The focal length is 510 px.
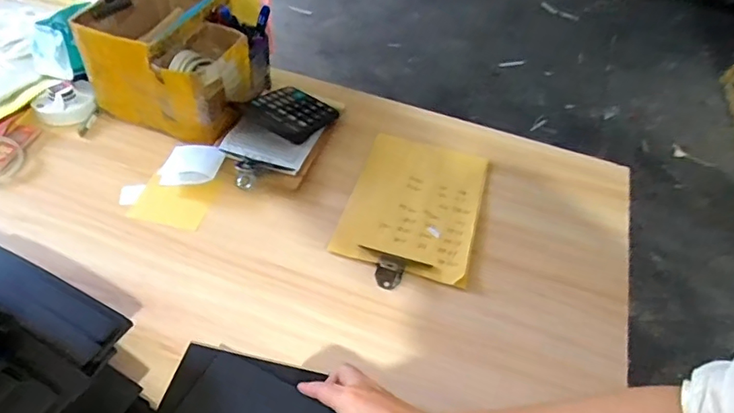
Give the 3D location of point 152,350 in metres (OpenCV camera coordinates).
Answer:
(-0.235, 0.158, 0.561)

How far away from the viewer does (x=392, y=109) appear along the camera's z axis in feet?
2.94

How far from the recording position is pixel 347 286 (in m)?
0.64

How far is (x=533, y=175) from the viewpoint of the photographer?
0.81 meters

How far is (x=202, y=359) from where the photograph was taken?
1.810 feet

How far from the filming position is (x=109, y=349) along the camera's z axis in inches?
19.37

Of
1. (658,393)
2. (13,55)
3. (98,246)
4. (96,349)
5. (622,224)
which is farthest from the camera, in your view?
(13,55)

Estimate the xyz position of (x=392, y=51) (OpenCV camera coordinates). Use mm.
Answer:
(138, -846, 2788)

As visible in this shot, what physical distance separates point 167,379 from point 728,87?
272.6cm

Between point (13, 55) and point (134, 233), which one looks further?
point (13, 55)

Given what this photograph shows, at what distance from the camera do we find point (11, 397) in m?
0.42

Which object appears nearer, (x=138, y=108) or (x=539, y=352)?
(x=539, y=352)

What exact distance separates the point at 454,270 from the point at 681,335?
1.31 metres

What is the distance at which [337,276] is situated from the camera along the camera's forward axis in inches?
25.56

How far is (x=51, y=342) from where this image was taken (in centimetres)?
47.4

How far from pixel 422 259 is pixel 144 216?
1.240 ft

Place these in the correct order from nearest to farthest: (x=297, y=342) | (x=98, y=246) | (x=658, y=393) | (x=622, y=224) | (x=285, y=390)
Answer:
1. (x=658, y=393)
2. (x=285, y=390)
3. (x=297, y=342)
4. (x=98, y=246)
5. (x=622, y=224)

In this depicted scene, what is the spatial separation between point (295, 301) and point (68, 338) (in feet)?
0.79

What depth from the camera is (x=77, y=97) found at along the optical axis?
0.82 m

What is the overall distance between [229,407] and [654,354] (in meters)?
1.47

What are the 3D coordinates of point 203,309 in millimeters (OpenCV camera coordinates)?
(-192, 121, 600)

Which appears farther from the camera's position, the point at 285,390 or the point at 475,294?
the point at 475,294

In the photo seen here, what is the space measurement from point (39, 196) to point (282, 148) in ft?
1.11
